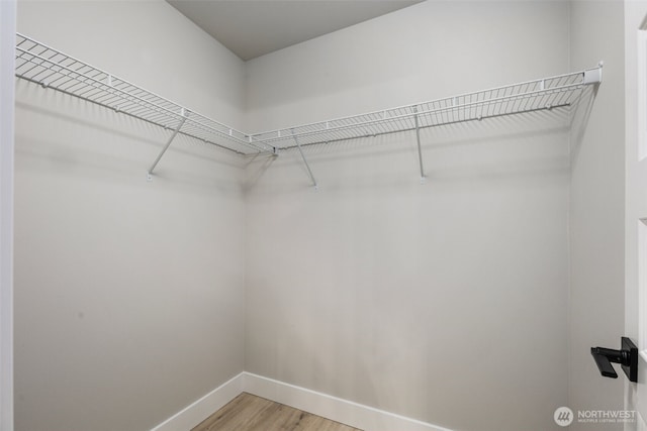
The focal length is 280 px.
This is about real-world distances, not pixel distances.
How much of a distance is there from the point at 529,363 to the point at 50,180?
2.29m

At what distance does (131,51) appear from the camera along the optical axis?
1.46 meters

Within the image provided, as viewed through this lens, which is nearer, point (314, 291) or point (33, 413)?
point (33, 413)

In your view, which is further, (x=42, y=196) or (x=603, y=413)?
(x=42, y=196)

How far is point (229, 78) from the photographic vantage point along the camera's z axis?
2068 millimetres

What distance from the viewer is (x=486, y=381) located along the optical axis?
1.44m

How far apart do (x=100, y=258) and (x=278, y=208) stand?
3.43 ft

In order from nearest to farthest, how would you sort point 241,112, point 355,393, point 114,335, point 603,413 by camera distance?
point 603,413, point 114,335, point 355,393, point 241,112

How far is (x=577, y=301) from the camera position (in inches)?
47.1

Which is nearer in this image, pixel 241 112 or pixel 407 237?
pixel 407 237

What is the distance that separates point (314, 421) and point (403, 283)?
1.05 m

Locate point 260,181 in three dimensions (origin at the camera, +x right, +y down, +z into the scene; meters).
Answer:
(-0.47, -0.26, 2.11)

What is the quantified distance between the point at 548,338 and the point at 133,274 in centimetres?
205

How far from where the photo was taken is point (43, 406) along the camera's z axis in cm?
113

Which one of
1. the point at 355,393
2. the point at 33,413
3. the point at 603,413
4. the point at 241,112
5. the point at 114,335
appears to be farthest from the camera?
the point at 241,112

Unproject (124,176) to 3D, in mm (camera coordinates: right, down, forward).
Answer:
(-998, -198, 1426)

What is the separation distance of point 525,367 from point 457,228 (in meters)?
0.73

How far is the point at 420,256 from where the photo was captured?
1600 mm

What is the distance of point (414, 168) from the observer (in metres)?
1.63

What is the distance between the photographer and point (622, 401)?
781 mm

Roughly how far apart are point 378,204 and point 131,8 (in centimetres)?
168

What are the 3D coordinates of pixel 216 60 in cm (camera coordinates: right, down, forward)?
(-74, -108, 196)

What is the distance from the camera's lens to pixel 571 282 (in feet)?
4.18
